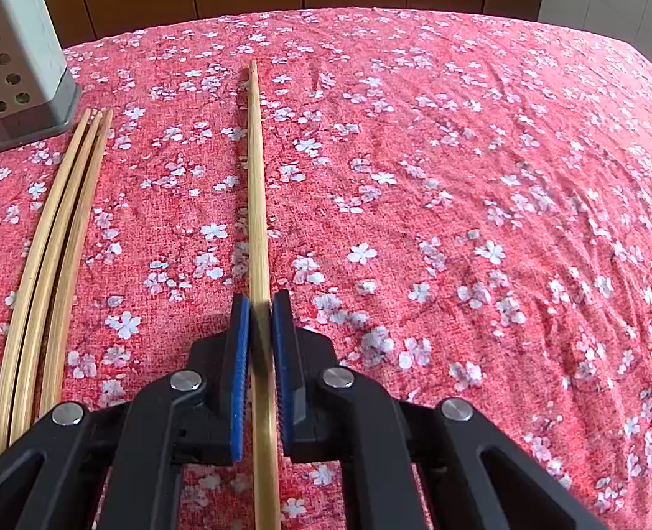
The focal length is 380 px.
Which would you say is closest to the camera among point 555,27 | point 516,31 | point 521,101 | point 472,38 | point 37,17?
point 37,17

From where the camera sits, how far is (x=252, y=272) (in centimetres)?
13.5

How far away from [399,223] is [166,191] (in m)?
0.104

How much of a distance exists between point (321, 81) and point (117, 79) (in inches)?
5.59

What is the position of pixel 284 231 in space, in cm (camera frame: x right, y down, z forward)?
(-1.6, -1.4, 15.3)

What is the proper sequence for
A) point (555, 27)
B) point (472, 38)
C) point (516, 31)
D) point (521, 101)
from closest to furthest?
point (521, 101)
point (472, 38)
point (516, 31)
point (555, 27)

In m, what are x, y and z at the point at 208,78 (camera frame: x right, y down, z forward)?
(-0.072, -0.116, 0.213)

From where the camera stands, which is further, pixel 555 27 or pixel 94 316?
pixel 555 27

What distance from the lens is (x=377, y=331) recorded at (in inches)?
5.17

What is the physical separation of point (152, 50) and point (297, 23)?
118 millimetres

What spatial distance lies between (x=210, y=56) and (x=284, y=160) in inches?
4.84

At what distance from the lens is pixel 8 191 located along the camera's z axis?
0.156m

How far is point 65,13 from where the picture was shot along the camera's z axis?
0.866 metres

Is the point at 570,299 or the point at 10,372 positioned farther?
the point at 570,299

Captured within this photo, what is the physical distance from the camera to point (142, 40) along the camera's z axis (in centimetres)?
24.3

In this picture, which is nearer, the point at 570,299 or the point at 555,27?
the point at 570,299

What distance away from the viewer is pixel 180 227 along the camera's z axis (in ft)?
0.495

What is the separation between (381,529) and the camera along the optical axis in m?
0.045

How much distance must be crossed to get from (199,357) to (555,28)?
481 millimetres

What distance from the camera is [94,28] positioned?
37.83 inches

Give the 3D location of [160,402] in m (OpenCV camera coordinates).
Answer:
(-0.031, 0.028, 0.066)

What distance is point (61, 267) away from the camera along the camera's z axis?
0.426 ft

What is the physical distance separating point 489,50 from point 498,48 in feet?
0.044
